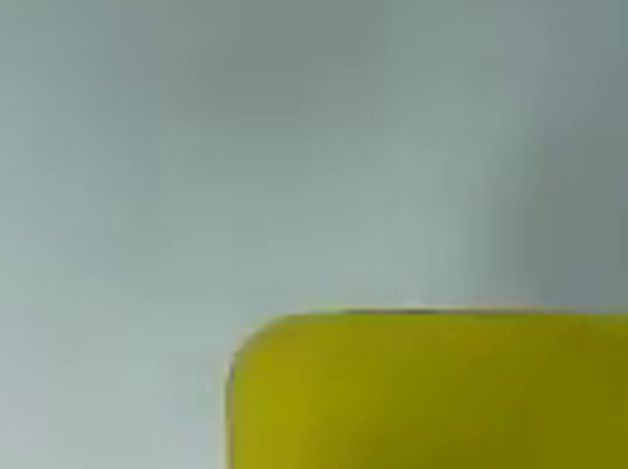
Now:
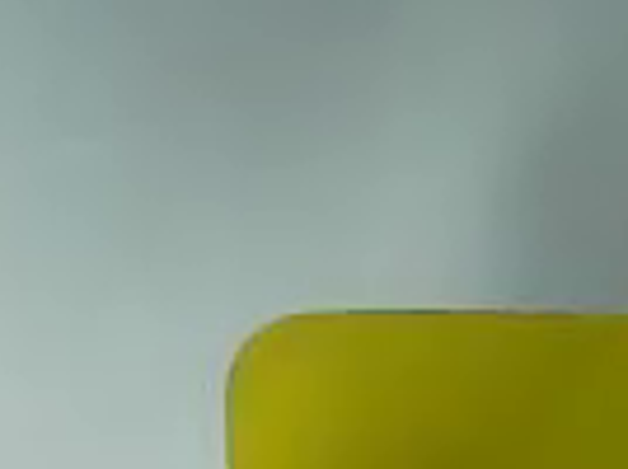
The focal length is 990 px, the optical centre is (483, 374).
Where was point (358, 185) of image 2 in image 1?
[377, 171]
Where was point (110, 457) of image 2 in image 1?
[139, 448]
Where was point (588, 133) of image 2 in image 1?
[599, 113]
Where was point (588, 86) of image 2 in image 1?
[597, 68]
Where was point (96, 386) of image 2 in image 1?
[123, 380]
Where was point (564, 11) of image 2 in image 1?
out of view
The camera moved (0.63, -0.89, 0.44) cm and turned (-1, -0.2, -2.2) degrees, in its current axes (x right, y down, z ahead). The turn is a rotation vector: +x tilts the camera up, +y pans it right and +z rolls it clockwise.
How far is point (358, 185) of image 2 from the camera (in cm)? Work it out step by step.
Same point in image 1: (377, 171)
Lens distortion: small
Without the rotation = (377, 171) rotated by (1, 0.2, 2.2) degrees = (388, 149)
Shift in y = 149 − 185 = -36 px
Pixels from centre = 149 − 374 = -225 px
Depth = (focal length × move down − pixels from centre × move ahead) ÷ shift = (990 × (-0.89) − (-225) × 0.44) ÷ (-36) = (-881.1 − (-99)) ÷ (-36) = -782.1 ÷ (-36) = 21.7 cm
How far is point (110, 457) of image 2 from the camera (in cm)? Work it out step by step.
Same point in image 1: (139, 448)
Lens distortion: too large to triangulate
Depth ≈ 21.4 cm
